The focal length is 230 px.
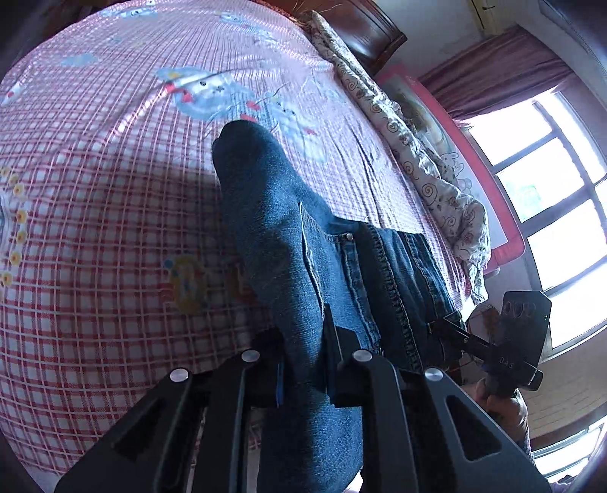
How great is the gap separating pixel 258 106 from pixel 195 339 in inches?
12.64

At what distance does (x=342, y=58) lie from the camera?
0.84 metres

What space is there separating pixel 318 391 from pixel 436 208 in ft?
2.63

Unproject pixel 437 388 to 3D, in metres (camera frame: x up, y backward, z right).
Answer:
(-0.043, -0.057, 0.043)

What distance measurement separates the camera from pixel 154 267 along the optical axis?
13.4 cm

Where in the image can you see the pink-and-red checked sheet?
[95,235]

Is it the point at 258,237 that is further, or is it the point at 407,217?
the point at 407,217

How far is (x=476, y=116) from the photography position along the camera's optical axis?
1.30 metres

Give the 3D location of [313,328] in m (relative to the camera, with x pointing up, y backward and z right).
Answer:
(-0.030, -0.093, 0.004)

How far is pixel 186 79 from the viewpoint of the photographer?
0.707 feet

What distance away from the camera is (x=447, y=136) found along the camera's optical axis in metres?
1.19

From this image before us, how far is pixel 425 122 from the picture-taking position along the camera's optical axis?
1.28 metres

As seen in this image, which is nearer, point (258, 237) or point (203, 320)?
point (258, 237)

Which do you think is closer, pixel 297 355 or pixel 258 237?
pixel 297 355

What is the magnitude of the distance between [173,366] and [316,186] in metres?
0.26

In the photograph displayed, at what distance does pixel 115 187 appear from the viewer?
0.13m

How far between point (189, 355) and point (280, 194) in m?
0.12

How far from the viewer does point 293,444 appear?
0.07 metres
